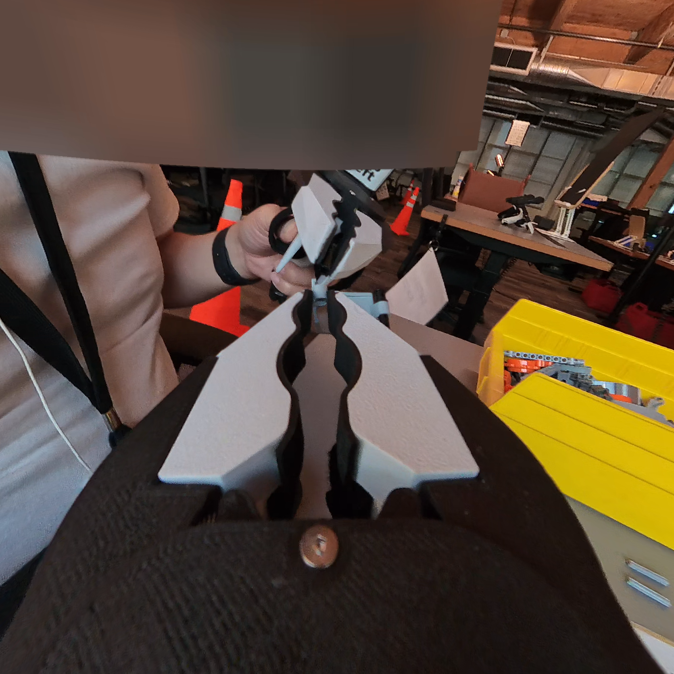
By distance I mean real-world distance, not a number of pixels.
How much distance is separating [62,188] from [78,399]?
13.5 cm

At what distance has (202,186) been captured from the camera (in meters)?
2.180

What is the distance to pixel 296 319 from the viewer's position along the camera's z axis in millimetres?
113

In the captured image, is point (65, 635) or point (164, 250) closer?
point (65, 635)

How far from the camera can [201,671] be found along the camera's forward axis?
0.134 ft

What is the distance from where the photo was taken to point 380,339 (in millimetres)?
102

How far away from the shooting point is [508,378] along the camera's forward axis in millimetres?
389

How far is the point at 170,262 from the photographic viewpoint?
1.185ft

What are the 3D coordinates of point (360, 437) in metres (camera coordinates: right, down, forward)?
(0.005, 0.021, 0.073)

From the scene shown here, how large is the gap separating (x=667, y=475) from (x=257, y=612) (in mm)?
329

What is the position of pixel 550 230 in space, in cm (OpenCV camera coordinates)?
(124.3, -63.4, 192.4)

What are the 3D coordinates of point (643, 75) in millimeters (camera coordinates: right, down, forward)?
(4362, -3767, 4617)

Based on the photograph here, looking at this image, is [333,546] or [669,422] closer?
[333,546]

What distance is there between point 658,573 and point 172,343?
0.537 meters

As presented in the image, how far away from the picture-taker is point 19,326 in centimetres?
16.5

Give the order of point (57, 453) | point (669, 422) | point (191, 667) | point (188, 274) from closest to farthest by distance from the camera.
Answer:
point (191, 667), point (57, 453), point (188, 274), point (669, 422)

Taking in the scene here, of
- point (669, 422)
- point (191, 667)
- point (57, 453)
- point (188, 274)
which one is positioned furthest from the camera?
point (669, 422)

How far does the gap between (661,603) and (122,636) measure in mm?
341

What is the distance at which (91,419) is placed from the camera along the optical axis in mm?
212

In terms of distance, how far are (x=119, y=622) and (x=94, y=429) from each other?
0.710 feet

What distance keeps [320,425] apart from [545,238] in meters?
1.698

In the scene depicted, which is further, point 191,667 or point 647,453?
point 647,453

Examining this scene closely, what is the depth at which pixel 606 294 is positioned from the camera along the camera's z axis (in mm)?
3691
